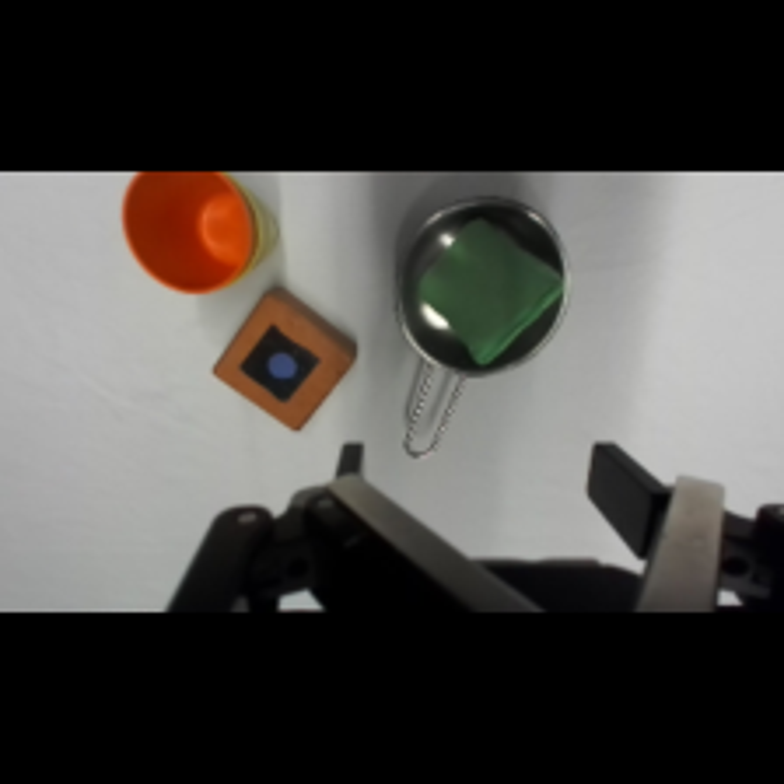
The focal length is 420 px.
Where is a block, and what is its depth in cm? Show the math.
Position in the image: (288, 362)
Edge pixels: (242, 327), (332, 394)
Span in pixels = √((332 − 242)² + (394 − 327)²) = 112 px
Real span ≈ 9.2 cm
Depth = focal length × real span / span in pixels = 420 × 9.2 / 112 = 34.5 cm
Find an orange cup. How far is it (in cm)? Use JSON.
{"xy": [197, 232], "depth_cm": 34.4}
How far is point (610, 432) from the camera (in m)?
0.418
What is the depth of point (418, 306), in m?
0.369
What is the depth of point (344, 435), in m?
0.421
